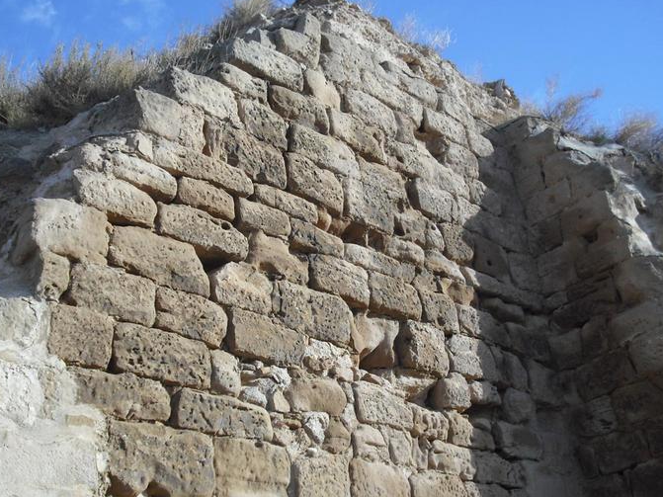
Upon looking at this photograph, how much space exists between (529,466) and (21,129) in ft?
11.4

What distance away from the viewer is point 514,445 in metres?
4.96

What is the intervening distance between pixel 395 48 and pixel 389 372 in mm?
2648

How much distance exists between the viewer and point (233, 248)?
4.12m

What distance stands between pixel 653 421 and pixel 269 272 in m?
2.41

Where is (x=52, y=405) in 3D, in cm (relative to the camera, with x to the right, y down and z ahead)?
(-100, 56, 317)

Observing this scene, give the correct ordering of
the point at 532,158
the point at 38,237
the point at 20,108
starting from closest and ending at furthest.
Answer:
1. the point at 38,237
2. the point at 20,108
3. the point at 532,158

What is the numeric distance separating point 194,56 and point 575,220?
2697 millimetres

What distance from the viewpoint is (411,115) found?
5790 millimetres

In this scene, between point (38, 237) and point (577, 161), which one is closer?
point (38, 237)

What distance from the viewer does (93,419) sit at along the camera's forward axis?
3.26 meters

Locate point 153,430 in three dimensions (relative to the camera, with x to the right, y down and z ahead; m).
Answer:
(-0.68, 0.70, 3.40)

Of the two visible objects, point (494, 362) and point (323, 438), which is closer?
point (323, 438)

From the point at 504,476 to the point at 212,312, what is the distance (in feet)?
6.41

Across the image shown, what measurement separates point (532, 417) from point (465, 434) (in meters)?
0.66

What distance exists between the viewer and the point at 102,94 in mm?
5473

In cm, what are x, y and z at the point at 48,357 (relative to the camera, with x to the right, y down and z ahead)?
(-104, 40, 324)

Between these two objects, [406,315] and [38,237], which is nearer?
[38,237]

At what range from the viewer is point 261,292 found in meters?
4.12

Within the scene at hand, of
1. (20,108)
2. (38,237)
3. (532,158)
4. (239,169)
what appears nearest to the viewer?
(38,237)

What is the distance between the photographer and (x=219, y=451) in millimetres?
3572

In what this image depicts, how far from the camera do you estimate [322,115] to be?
16.6 ft

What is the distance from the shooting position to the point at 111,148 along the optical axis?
12.7ft
